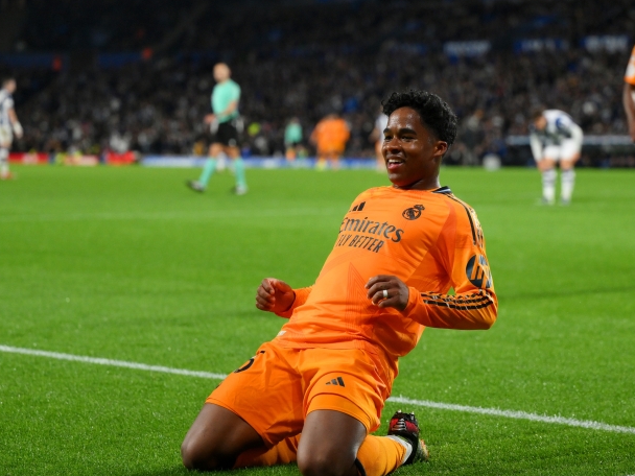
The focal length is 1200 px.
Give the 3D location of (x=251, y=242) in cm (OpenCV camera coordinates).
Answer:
(-72, 5, 1319)

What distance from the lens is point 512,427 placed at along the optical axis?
16.1 ft

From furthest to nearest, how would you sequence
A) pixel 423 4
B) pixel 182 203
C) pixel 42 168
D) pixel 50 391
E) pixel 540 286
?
pixel 423 4 > pixel 42 168 > pixel 182 203 > pixel 540 286 > pixel 50 391

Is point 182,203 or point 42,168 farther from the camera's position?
point 42,168

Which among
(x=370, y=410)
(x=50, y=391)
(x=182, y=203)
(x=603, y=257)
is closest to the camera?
(x=370, y=410)

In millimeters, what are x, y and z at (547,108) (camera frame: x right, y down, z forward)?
(8273, -4675, 42841)

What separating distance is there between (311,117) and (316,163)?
5068 millimetres

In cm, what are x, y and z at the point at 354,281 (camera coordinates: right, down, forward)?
(14, 16, 442)

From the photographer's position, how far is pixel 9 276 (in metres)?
10.1

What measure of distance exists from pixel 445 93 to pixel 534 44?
4.57m

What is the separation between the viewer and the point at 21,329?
7.40m

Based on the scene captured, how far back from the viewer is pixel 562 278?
10249 mm

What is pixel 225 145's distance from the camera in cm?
2233

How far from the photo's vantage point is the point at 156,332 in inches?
290

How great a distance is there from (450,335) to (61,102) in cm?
5089

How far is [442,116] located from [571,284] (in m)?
5.65

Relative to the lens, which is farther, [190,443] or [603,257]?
[603,257]

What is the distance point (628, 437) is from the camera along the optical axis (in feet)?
15.4

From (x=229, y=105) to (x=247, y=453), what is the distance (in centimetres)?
1820

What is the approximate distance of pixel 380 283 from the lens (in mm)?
3979

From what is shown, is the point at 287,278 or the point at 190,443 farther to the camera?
the point at 287,278

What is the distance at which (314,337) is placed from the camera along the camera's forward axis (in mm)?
4398

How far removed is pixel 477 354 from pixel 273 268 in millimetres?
4431
